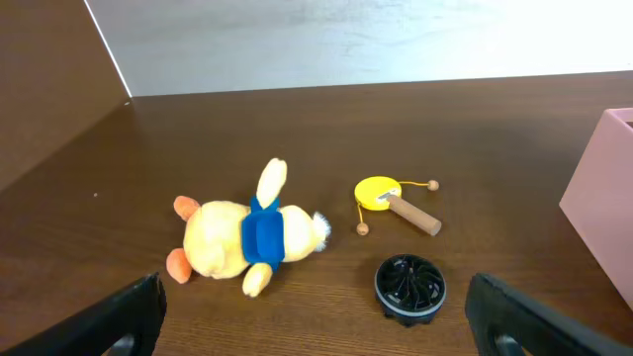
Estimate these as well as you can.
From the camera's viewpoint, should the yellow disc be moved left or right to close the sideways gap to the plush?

left

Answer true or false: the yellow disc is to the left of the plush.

false

